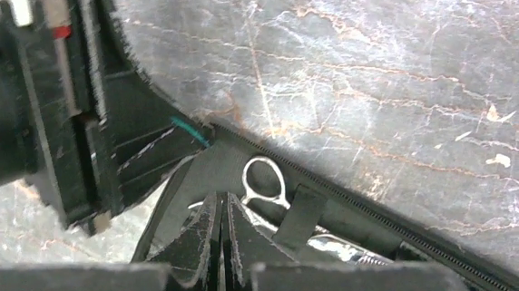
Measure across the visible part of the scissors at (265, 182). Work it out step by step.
Actual size ≈ 2.8 cm
Opposite edges: (265, 201), (267, 157)
Size in the image = √((267 - 265)² + (201 - 157)²) = 44 px
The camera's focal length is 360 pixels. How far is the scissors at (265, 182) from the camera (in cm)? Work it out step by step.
Depth = focal length × actual size / size in the image = 360 × 2.8 / 44 = 22.9 cm
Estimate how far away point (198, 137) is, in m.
0.202
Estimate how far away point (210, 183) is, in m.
0.233
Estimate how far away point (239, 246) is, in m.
0.091
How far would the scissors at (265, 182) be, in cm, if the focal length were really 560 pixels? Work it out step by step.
Depth = focal length × actual size / size in the image = 560 × 2.8 / 44 = 35.6 cm
